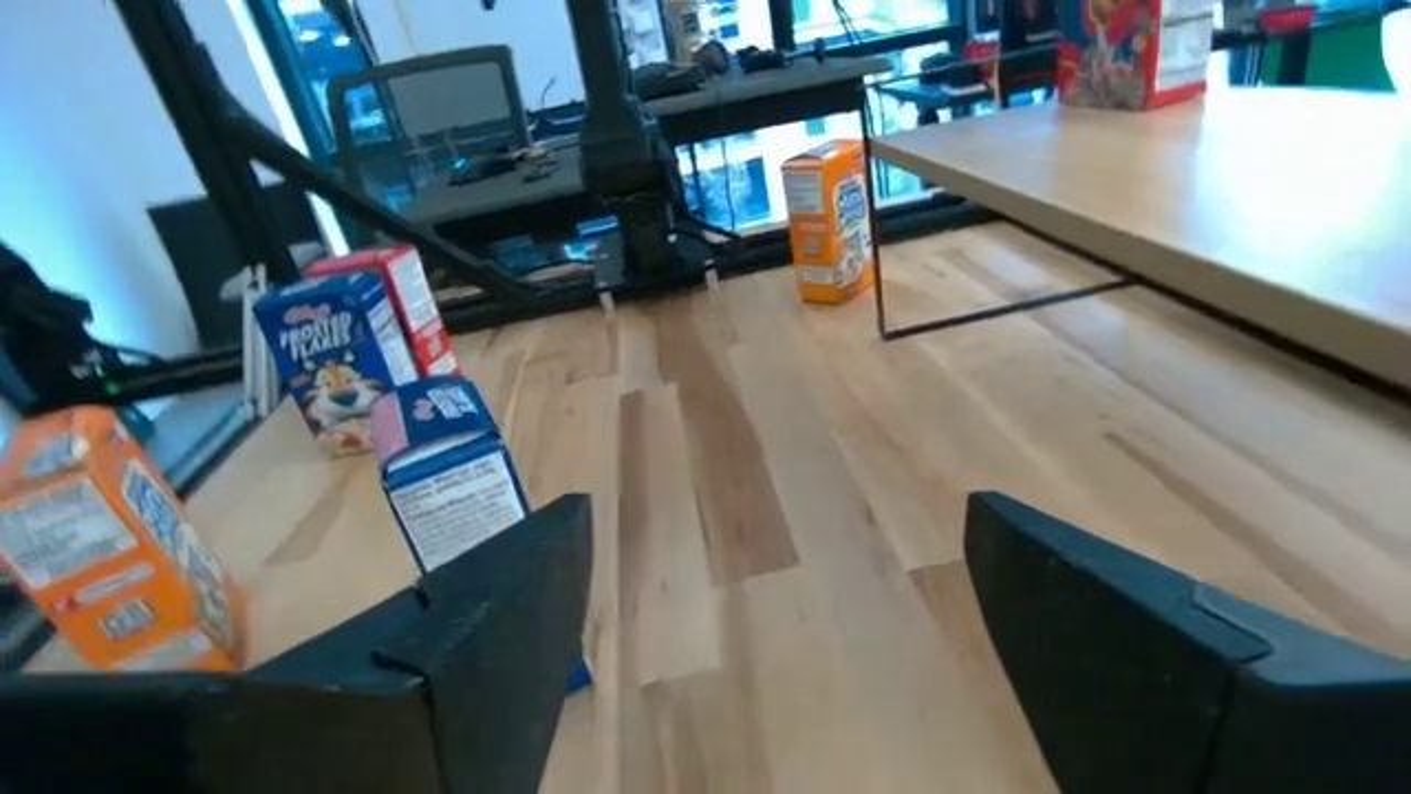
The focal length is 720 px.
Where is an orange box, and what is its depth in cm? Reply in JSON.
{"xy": [115, 570], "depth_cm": 29.6}
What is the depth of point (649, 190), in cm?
69.7
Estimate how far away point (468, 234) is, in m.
1.06
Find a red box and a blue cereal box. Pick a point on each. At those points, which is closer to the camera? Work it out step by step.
Red box: at (1134, 43), depth ≈ 38.9 cm
Blue cereal box: at (325, 318), depth ≈ 48.3 cm
Depths: 38.9 < 48.3
Closer: red box
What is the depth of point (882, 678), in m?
0.27
